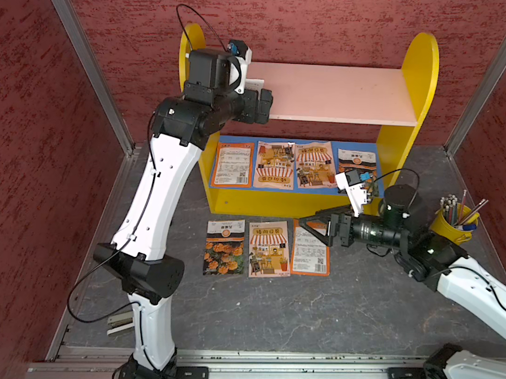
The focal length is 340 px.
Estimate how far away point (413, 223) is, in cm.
55.3
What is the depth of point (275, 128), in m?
1.215
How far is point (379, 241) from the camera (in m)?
0.629
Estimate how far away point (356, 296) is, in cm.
88.9
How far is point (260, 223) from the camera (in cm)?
103.2
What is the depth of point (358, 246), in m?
0.984
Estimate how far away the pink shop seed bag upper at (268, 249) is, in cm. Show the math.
True span ≈ 11.8 cm
Edge pixels: (247, 249), (288, 249)
Apparent span = 288 - 247 = 41 px
Depth = focal length × true span / apparent span = 340 × 11.8 / 41 = 97.9 cm
